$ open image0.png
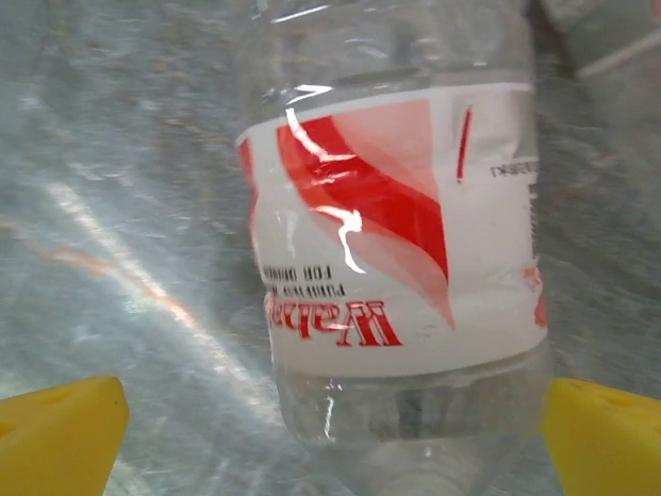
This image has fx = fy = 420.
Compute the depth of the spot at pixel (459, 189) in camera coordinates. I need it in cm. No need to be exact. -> 8 cm
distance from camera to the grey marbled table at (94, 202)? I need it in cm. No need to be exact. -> 14 cm
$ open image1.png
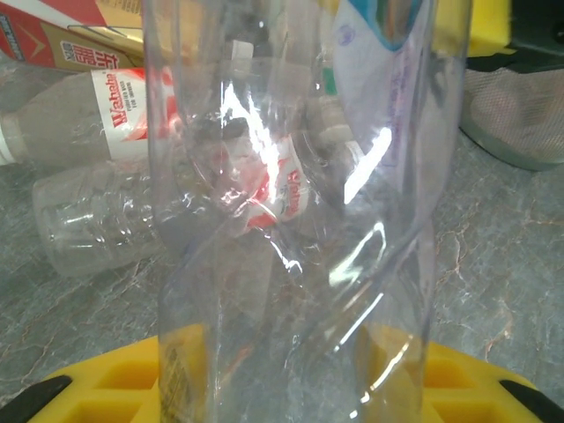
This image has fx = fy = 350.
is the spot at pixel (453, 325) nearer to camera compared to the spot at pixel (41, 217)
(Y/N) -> N
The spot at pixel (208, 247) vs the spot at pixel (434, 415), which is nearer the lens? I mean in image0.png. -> the spot at pixel (434, 415)
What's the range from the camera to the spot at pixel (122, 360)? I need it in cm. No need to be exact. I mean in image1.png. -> 7 cm
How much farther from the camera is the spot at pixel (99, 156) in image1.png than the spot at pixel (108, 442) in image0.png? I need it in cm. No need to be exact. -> 12 cm
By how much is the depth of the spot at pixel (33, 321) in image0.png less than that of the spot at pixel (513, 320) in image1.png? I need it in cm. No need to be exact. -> 16 cm
